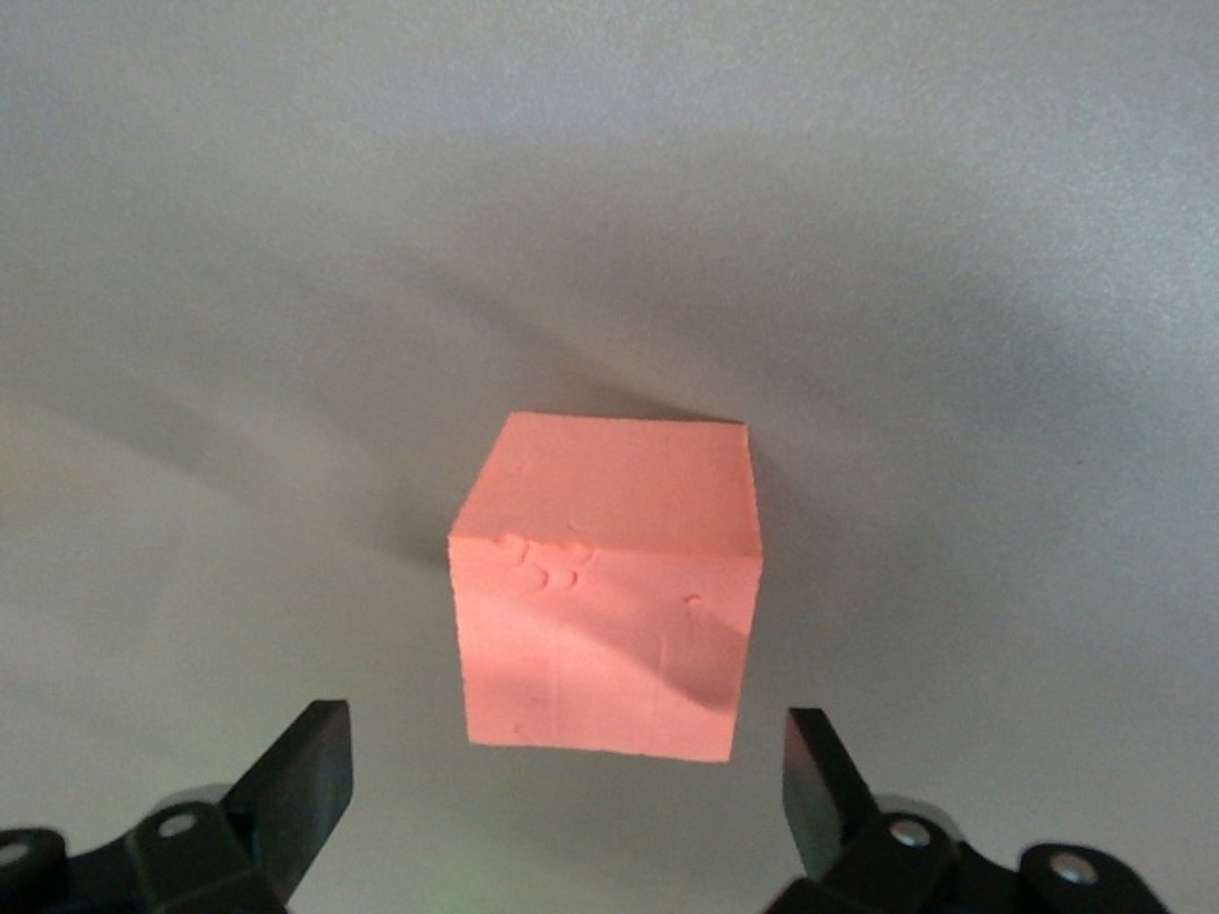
The distance from the camera to the lone orange foam cube is 149 mm.
Edge to edge, the lone orange foam cube spans 62 mm.
